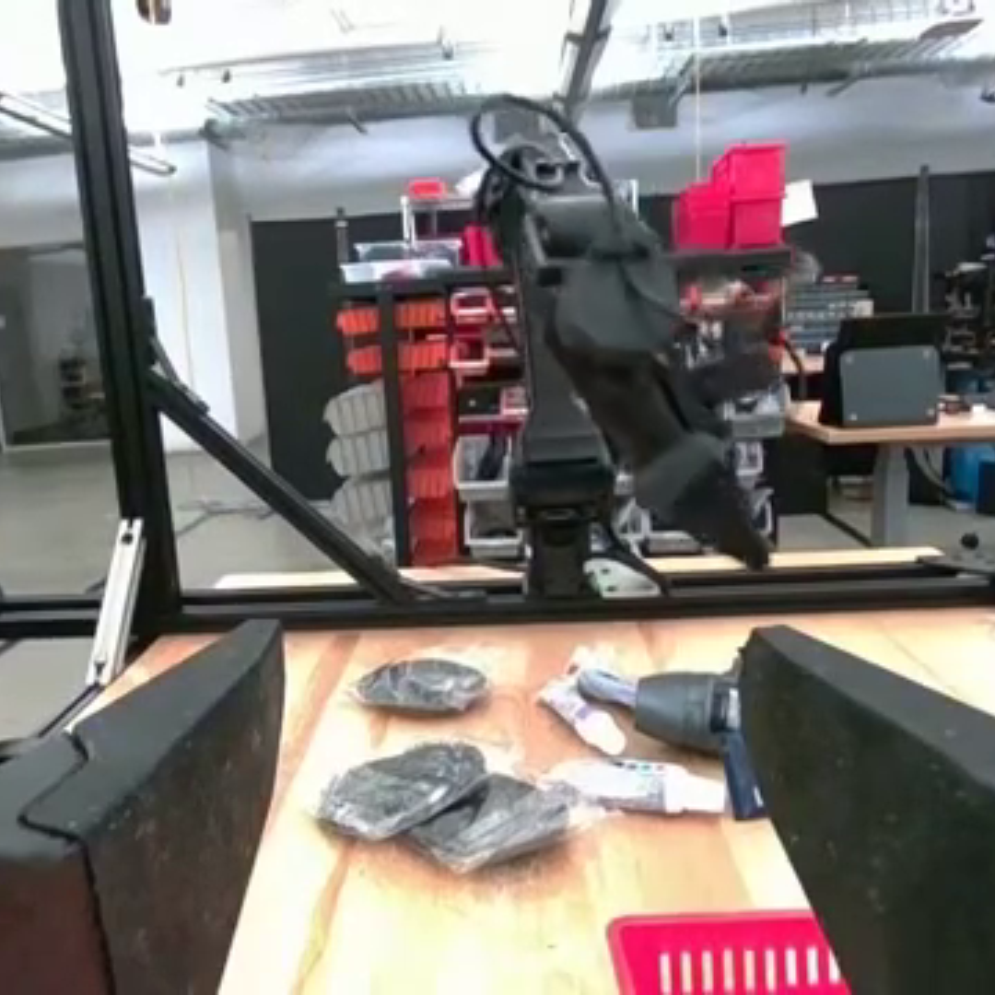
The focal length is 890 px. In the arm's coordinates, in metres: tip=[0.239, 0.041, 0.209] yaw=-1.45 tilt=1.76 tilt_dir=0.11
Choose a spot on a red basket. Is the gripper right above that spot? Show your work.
Red basket: pixel (761, 952)
Where the gripper would land: below the picture
Gap right in the picture ≈ 0.089 m
Gap up in the picture ≈ 0.157 m
Picture right, in the arm's axes = (cos(yaw), sin(yaw)) = (cos(-1.45), sin(-1.45)) = (0.121, -0.993)
Picture up, in the arm's axes = (-sin(yaw), cos(yaw)) = (0.993, 0.121)
Move = gap right × picture right + gap up × picture up = 0.089 × (0.121, -0.993) + 0.157 × (0.993, 0.121) = (0.167, -0.069) m
Target = tip + move = (0.239, 0.041) + (0.167, -0.069) = (0.406, -0.028) m
Length of the move = √(0.167² + (-0.069)²) = 0.181 m
Lined up (within 0.02 m)? 0.181 ≥ 0.02, so no
